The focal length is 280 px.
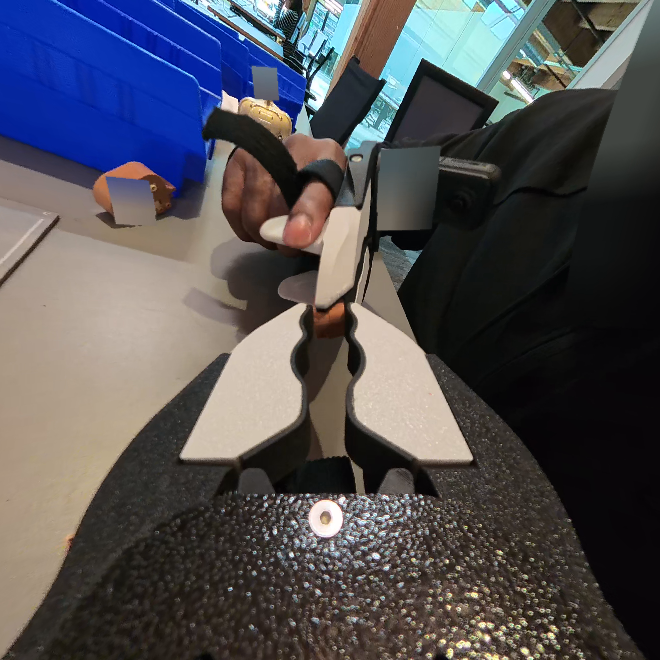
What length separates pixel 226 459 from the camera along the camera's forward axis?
6.2 centimetres

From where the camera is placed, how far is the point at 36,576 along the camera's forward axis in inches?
3.81

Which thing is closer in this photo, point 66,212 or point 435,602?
point 435,602

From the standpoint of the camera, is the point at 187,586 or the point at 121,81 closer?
the point at 187,586

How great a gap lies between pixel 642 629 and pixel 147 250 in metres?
0.380

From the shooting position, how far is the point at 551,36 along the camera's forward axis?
350.5 cm

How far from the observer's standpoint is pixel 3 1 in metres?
0.159

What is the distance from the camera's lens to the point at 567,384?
7.48 inches

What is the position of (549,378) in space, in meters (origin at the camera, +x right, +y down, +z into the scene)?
(0.158, 0.035, 0.199)

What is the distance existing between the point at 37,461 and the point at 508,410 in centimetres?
28.1

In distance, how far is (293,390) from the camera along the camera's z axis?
0.080 metres

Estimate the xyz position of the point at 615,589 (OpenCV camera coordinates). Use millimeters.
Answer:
(158, 144, 153)

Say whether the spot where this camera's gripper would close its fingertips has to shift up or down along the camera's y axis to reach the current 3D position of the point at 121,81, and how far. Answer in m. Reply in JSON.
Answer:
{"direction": "up", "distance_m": 0.163}

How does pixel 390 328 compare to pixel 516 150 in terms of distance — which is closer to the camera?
pixel 390 328

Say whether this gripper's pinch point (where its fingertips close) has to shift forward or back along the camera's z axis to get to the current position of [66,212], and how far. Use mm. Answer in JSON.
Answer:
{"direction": "forward", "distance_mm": 55}

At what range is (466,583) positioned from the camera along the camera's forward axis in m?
0.042

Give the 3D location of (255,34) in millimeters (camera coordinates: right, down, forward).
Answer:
(-750, -2979, 2792)

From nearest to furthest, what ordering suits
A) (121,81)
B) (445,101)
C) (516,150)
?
(121,81) → (516,150) → (445,101)

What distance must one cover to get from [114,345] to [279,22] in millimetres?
4980

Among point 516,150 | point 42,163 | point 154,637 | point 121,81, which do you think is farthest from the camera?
point 516,150

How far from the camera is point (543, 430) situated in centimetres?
19.5

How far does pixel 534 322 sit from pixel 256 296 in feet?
0.738

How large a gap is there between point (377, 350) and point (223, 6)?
5.002 meters

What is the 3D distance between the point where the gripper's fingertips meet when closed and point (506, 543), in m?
0.111

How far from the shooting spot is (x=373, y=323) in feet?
0.362

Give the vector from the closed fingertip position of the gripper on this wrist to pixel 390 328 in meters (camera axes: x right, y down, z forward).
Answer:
(0.024, 0.010, -0.035)

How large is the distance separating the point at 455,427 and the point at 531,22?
11.482 feet
